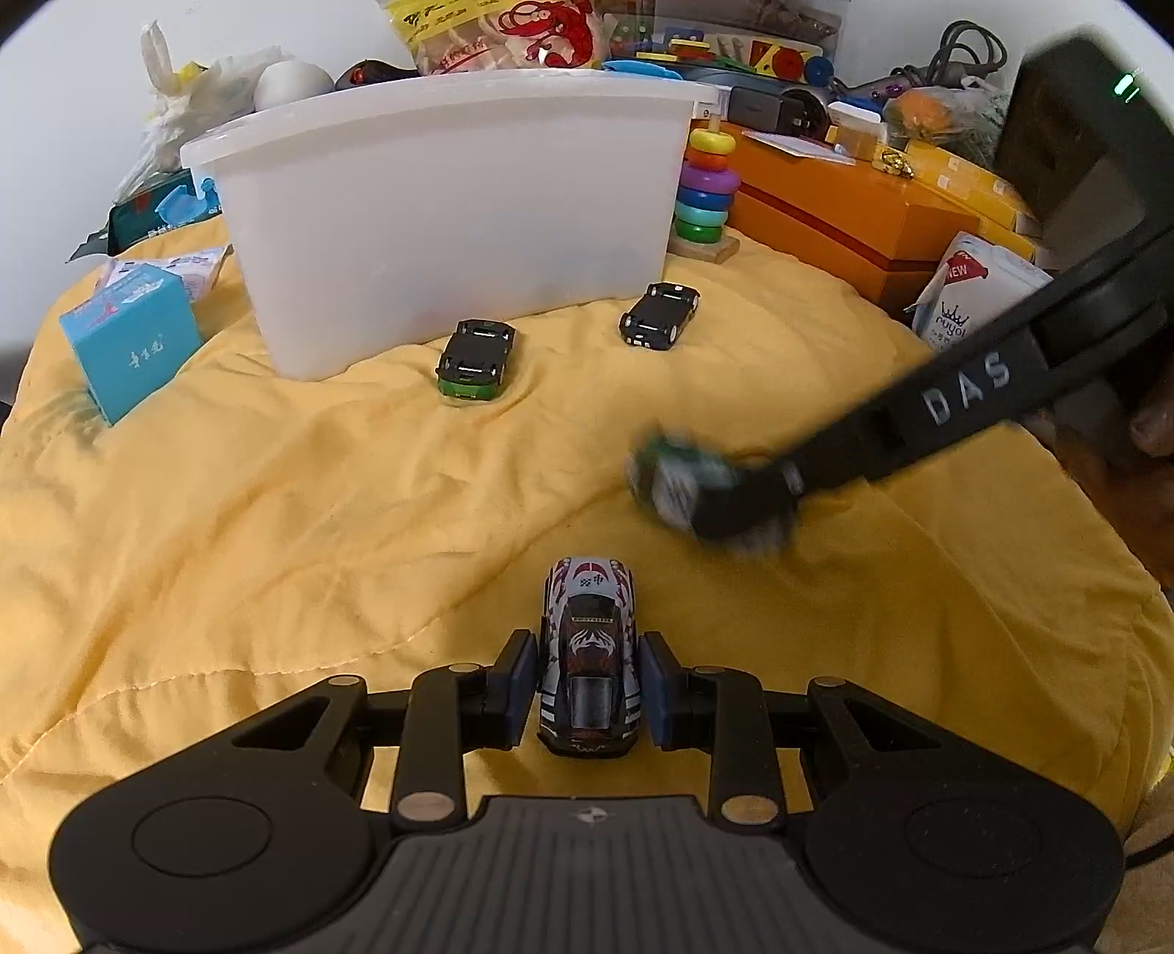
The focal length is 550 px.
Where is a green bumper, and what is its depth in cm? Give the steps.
Pixel: (469, 392)
Endpoints: (438, 387), (498, 393)
Apparent size = √((498 - 438)² + (393 - 387)²) = 60 px
True size ≈ 2.8 cm
Depth = focal length × true size / apparent size = 550 × 2.8 / 60 = 25.7 cm
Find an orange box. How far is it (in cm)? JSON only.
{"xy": [843, 213], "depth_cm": 33.2}
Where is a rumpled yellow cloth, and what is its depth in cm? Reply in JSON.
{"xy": [257, 514], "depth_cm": 19.1}
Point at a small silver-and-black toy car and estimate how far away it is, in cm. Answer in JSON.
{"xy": [588, 653], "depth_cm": 14.3}
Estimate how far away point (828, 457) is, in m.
0.12
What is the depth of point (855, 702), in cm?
8.6
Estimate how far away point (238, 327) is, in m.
0.28
